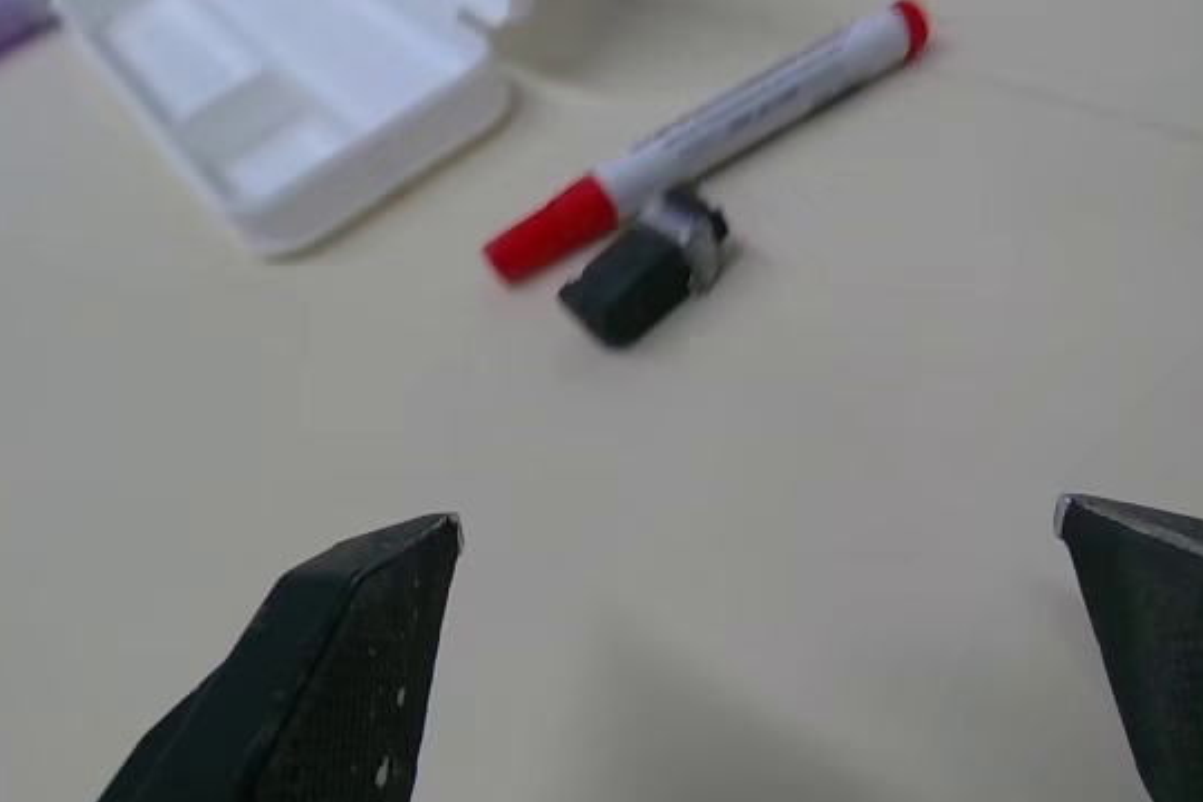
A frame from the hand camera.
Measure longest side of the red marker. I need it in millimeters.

119 millimetres

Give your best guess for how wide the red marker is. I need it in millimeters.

12 millimetres

